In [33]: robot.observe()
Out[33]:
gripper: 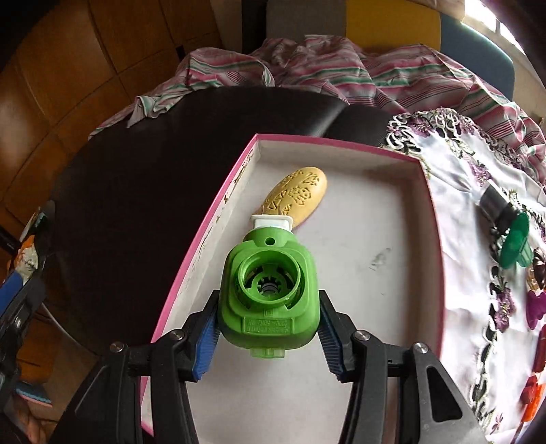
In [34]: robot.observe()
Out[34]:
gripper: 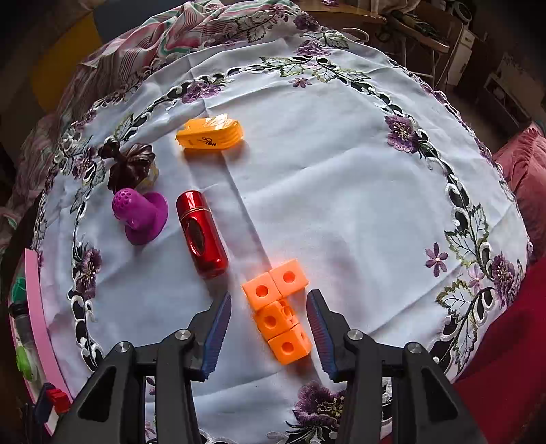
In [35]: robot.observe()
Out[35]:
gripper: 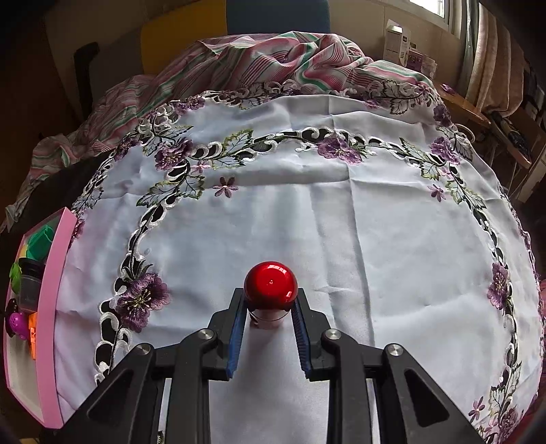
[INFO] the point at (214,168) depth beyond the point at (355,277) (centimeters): 7.6
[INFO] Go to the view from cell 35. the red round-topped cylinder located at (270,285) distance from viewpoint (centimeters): 9.3
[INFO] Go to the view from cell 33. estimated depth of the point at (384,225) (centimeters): 16.8
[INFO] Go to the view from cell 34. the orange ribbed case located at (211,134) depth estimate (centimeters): 17.9
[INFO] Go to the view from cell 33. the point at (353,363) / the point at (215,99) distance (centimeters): 50.2
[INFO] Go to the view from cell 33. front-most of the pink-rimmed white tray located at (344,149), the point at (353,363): point at (353,363)
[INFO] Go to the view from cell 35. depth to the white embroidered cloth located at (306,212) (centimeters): 19.7
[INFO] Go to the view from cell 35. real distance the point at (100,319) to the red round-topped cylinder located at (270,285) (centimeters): 17.8
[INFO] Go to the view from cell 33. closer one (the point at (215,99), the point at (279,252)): point at (279,252)
